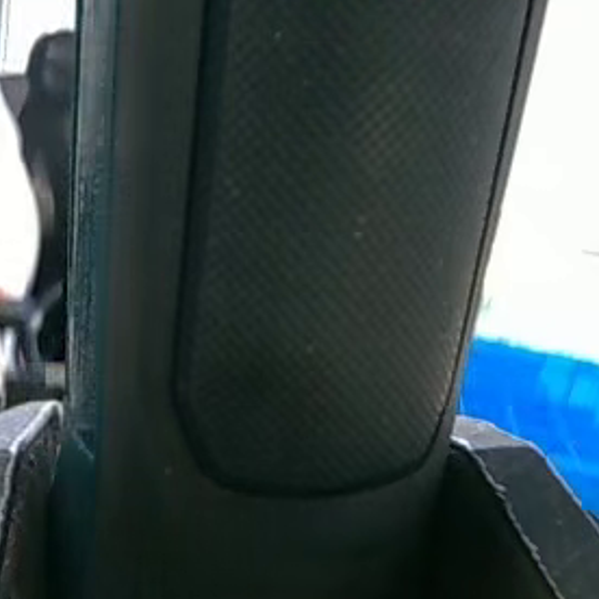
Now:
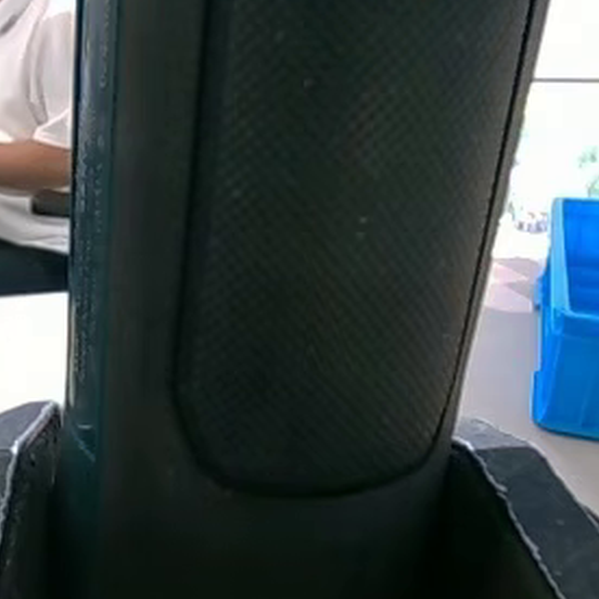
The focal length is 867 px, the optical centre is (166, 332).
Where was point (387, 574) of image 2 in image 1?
on the gripper
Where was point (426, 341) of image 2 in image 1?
on the gripper
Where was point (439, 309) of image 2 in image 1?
on the gripper
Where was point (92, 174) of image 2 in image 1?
on the gripper
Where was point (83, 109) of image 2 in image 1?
on the gripper
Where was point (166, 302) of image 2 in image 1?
on the gripper
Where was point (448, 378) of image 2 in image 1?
on the gripper
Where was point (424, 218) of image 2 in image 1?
on the gripper
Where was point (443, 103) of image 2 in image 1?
on the gripper
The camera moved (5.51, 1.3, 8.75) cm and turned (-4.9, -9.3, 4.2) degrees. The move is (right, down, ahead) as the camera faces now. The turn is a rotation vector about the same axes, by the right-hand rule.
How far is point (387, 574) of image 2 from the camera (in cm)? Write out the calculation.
In image 1: it moves with the camera, so can't triangulate
Depth by eye ≈ 7.4 cm
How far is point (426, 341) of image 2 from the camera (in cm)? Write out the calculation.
In image 1: it moves with the camera, so can't triangulate
Depth by eye ≈ 6.5 cm
